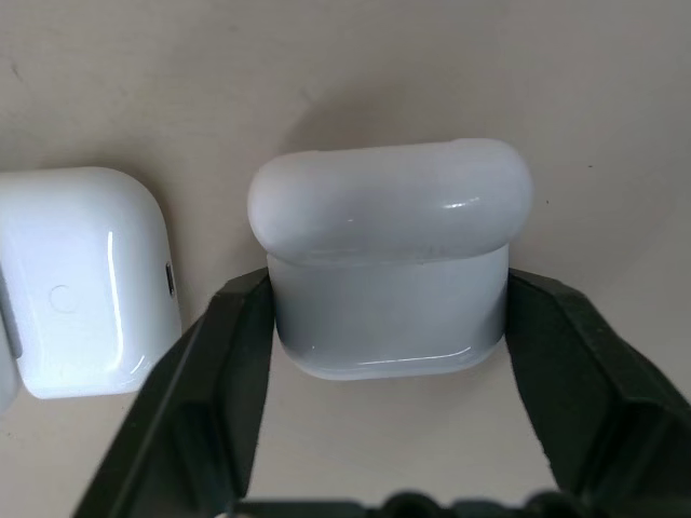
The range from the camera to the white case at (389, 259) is 0.079 meters.
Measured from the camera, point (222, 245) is 0.102 meters away.
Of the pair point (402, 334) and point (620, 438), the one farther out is point (402, 334).
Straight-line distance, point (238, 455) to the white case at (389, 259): 0.042 meters.
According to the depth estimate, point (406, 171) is 0.073 meters from the camera.
